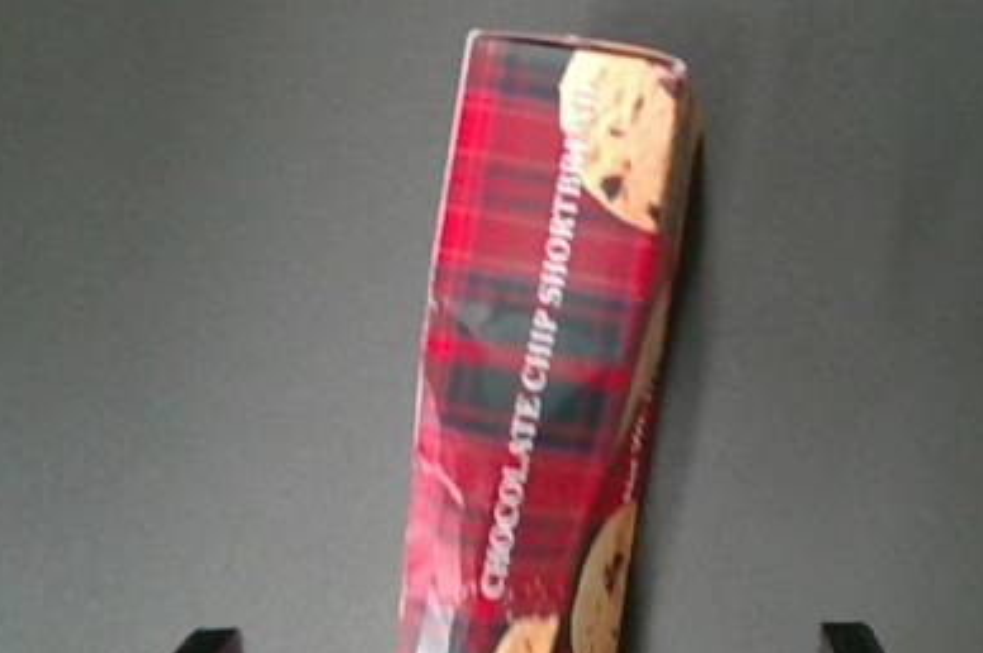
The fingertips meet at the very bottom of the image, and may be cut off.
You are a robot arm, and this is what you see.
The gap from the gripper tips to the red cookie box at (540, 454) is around 3.1 centimetres.
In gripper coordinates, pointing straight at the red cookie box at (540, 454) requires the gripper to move up.
